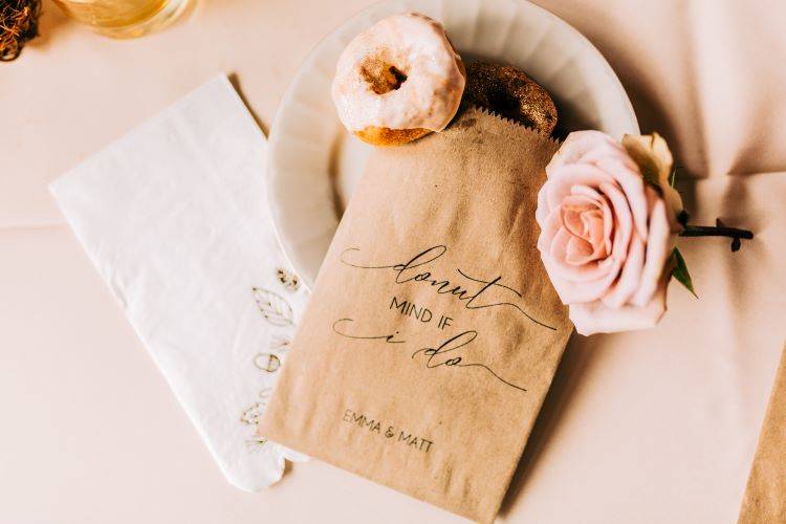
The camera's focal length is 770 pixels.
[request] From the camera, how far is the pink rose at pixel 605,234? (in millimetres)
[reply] about 332 mm
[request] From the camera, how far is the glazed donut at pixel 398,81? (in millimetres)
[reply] about 412 mm
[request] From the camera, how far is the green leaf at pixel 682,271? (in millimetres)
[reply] about 363 mm
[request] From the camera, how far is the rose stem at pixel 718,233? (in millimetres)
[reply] about 416 mm
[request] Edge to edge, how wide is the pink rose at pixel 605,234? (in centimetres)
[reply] about 6.0 cm
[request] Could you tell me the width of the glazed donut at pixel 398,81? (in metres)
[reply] about 0.069 m
